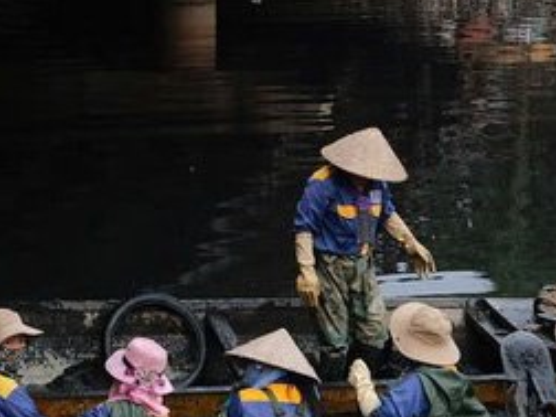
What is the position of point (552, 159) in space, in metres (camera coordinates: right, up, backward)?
(3.11, 0.55, -20.11)

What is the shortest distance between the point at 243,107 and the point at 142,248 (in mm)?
7268

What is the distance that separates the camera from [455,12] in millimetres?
32958

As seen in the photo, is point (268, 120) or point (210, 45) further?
point (210, 45)

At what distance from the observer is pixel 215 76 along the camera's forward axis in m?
25.7

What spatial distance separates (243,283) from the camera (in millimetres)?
15186

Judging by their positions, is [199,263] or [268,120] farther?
[268,120]

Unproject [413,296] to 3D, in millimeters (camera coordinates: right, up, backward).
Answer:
(1096, -713, -14339)

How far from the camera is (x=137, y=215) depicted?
17388mm

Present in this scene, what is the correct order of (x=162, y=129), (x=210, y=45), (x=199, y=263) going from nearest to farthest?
(x=199, y=263) < (x=162, y=129) < (x=210, y=45)

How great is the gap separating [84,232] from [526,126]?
7.33 meters

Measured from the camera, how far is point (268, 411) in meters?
10.1

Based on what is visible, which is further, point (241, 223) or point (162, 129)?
point (162, 129)

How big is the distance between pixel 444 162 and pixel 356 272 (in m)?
8.06

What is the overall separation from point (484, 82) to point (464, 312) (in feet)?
42.3

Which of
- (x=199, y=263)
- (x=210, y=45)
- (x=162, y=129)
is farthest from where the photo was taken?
(x=210, y=45)

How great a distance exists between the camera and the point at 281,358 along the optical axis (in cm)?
998

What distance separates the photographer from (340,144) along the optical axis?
1190 cm

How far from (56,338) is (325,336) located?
1.89m

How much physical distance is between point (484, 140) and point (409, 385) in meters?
11.2

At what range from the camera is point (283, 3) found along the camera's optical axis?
33923 mm

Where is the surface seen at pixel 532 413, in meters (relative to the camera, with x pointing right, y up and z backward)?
(1.65, -1.33, -11.50)

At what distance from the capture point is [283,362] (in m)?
9.97
